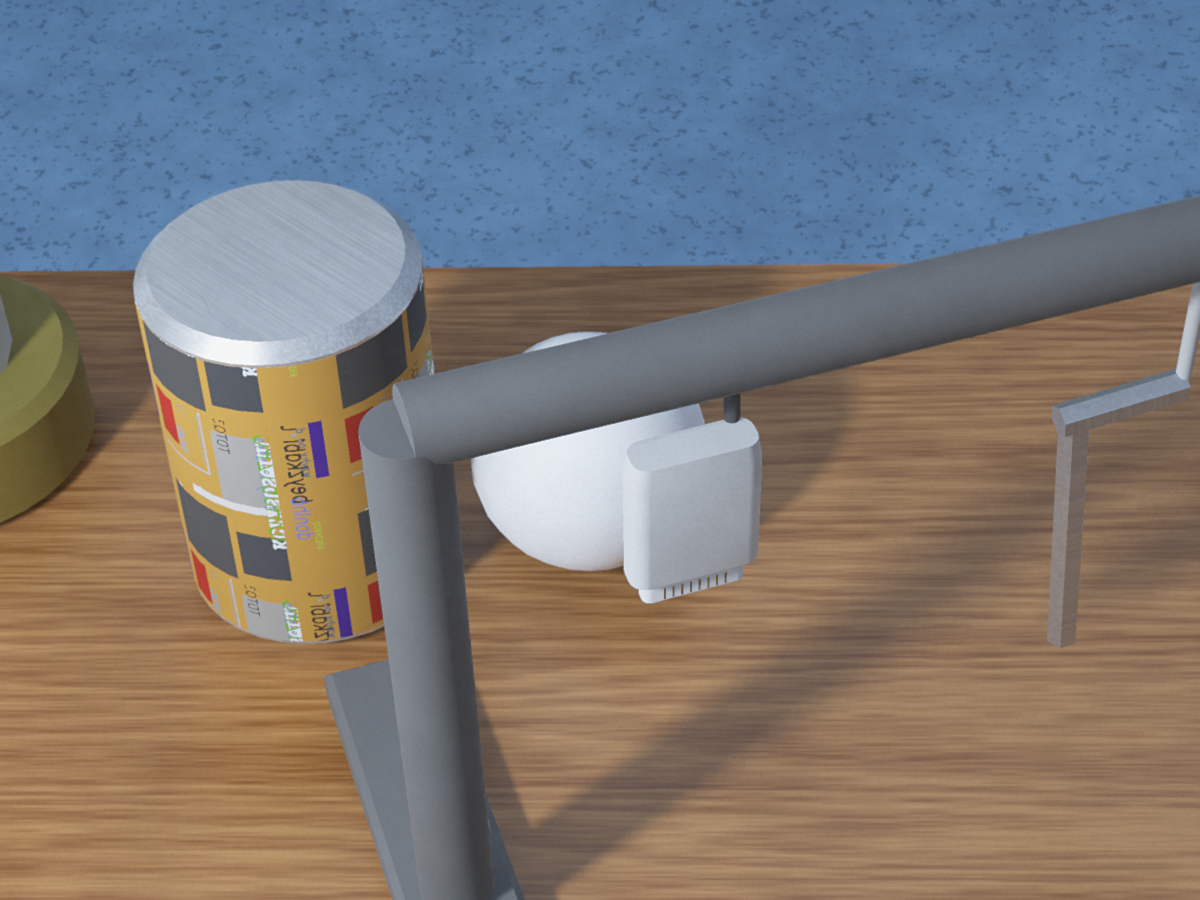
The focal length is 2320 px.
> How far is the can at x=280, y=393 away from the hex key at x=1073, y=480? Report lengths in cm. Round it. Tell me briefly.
Looks like 19 cm.
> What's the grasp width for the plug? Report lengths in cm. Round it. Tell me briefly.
Looks like 3 cm.
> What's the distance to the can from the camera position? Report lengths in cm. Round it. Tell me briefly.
Roughly 58 cm.
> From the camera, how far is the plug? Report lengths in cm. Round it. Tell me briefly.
49 cm or so.
